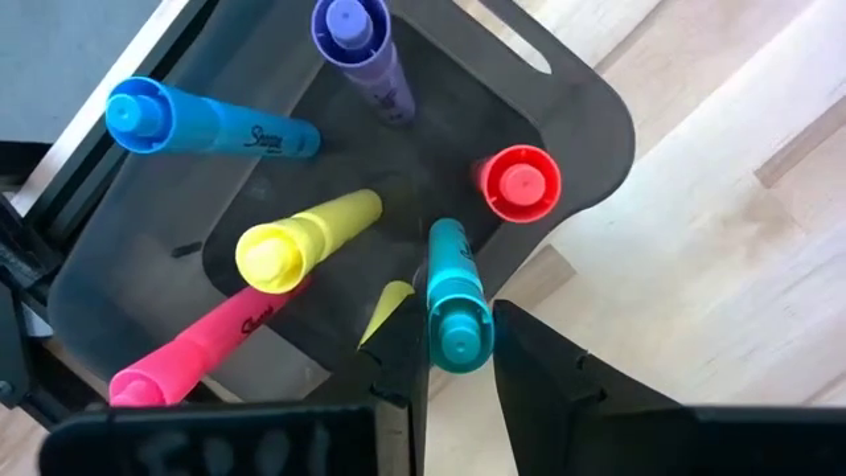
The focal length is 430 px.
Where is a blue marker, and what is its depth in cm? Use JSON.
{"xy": [459, 311], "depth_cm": 9.9}
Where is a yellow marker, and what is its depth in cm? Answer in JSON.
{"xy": [283, 246], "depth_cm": 10.9}
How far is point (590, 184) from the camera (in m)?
0.15
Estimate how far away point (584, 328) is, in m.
0.23
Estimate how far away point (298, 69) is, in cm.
21.5
